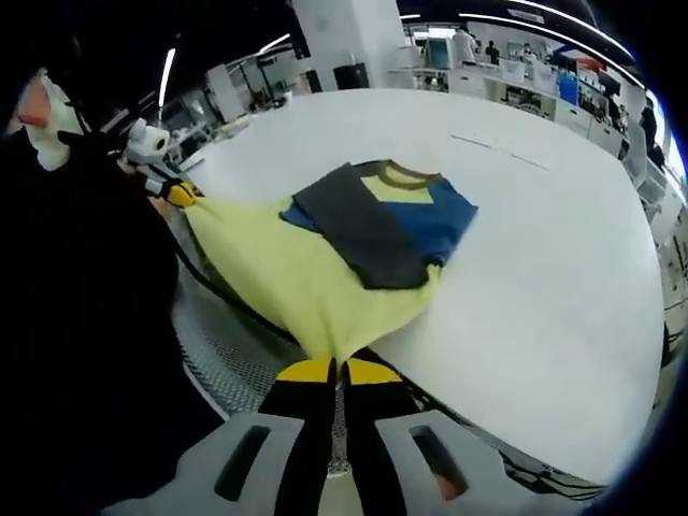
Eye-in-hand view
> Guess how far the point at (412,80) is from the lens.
Around 237.2 centimetres.
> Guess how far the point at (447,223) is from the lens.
Around 31.3 centimetres.
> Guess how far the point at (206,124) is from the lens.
Around 443.9 centimetres.
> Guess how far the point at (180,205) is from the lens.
Around 31.4 centimetres.
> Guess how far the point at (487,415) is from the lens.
Around 15.7 centimetres.
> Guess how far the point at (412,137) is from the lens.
Around 55.6 centimetres.
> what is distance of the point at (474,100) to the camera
Around 73.7 centimetres.
